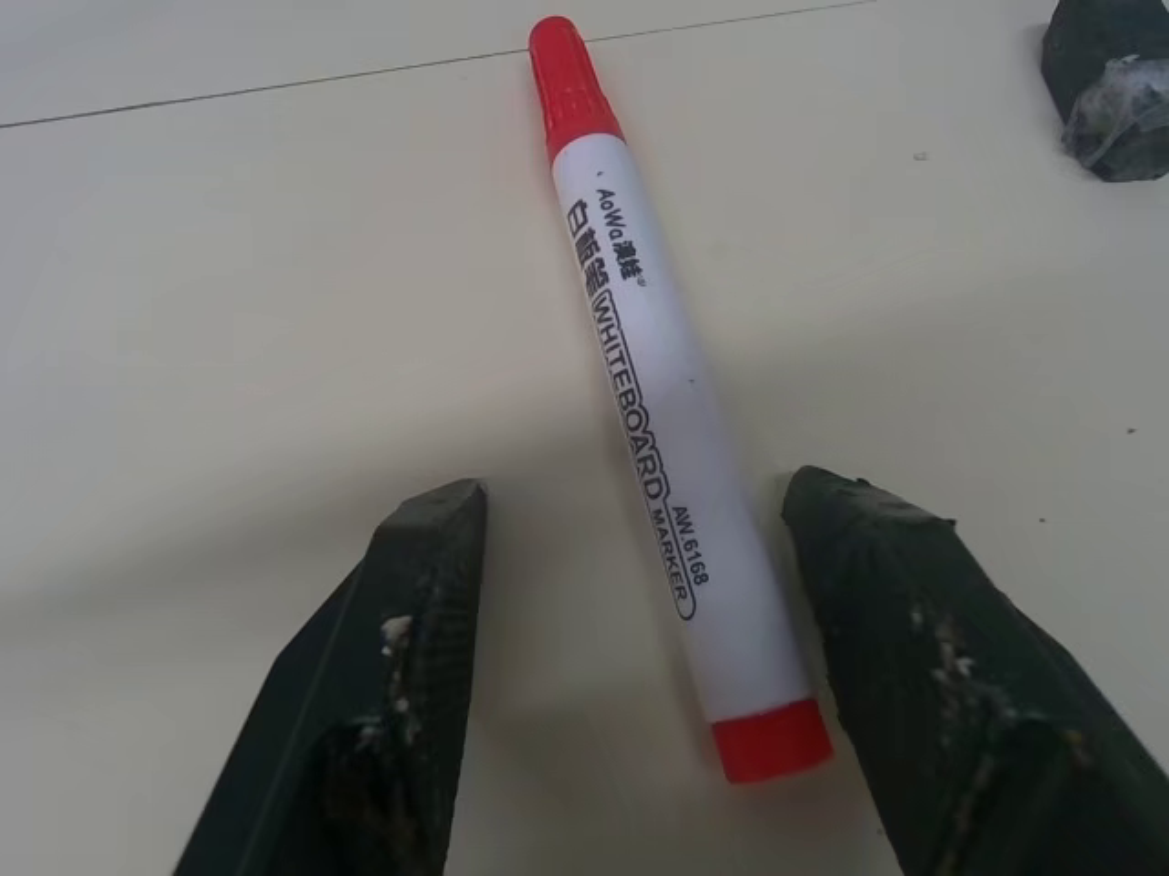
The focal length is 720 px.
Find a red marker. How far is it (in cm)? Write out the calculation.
Pixel: (649, 420)
Opposite edges: (617, 411), (711, 382)
Apparent span = √((711 − 617)² + (411 − 382)²) = 98 px
True span ≈ 1.4 cm
Depth = focal length × true span ÷ apparent span = 720 × 1.4 ÷ 98 = 10.3 cm
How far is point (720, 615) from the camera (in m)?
0.091
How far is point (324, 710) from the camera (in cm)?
6.1
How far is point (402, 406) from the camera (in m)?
0.116
